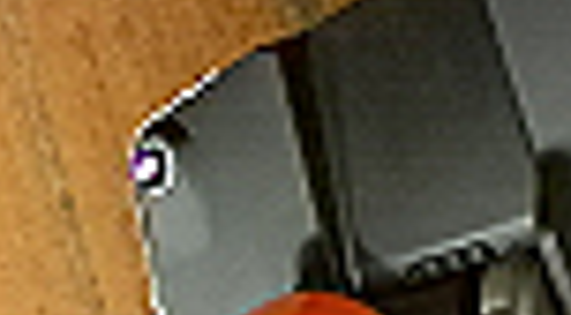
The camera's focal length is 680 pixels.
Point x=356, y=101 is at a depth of 59.2 centimeters.
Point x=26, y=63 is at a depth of 128.6 centimeters.
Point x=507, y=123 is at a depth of 48.7 centimeters.
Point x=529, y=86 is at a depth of 44.9 centimeters.
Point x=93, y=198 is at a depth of 120.1 centimeters.
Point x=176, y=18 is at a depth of 104.7 centimeters.
